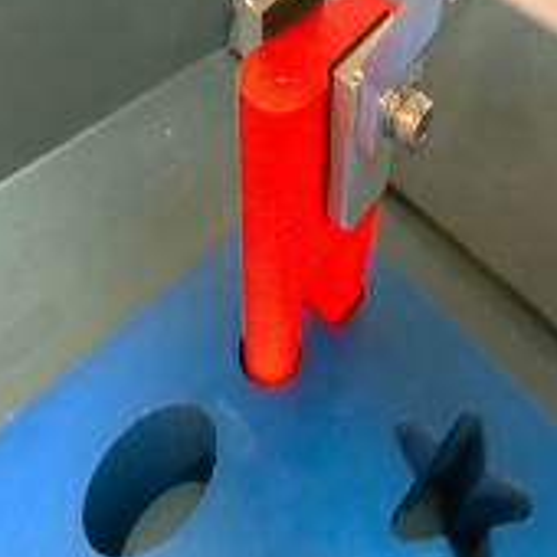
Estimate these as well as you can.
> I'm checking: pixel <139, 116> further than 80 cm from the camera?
no
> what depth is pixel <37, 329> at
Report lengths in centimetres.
24.6
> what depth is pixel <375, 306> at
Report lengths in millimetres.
199
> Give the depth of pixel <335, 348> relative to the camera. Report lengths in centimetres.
18.8
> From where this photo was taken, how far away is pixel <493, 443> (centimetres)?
17.2
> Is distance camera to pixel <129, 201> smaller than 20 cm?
no
